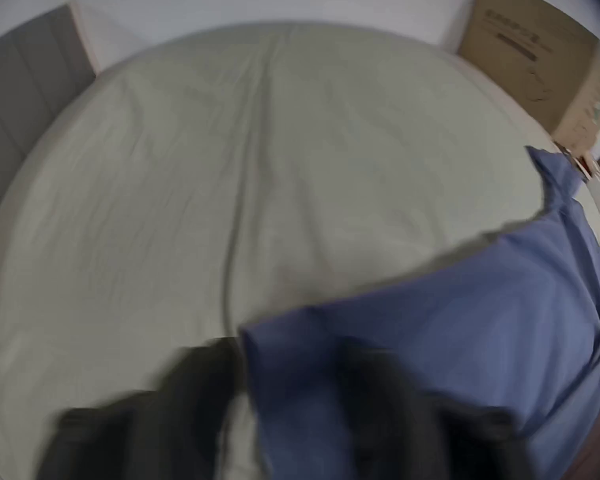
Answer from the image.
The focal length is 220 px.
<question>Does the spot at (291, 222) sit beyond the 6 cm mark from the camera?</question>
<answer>yes</answer>
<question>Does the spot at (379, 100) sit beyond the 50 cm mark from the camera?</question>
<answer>no</answer>
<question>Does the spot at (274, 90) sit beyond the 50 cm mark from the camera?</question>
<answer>no</answer>
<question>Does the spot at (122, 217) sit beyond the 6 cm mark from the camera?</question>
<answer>yes</answer>
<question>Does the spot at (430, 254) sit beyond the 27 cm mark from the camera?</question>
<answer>no</answer>
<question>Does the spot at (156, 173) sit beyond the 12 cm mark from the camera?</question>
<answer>yes</answer>
